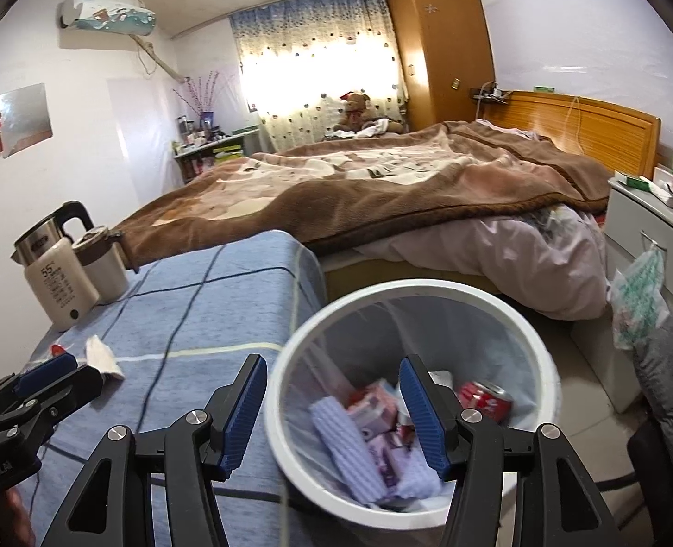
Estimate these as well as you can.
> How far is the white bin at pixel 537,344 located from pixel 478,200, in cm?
52.4
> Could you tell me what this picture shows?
Black gripper fingers reach toward a lined bin holding some rubbish, beside a covered table in a bedroom with a blanket-covered bed.
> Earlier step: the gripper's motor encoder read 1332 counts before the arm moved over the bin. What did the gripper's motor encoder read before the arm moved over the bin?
1332 counts
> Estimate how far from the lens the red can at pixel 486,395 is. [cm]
19.8
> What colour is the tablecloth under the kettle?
Blue
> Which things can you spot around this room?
Bed, trash bin, kettle, table, curtain, wardrobe, teddy bear
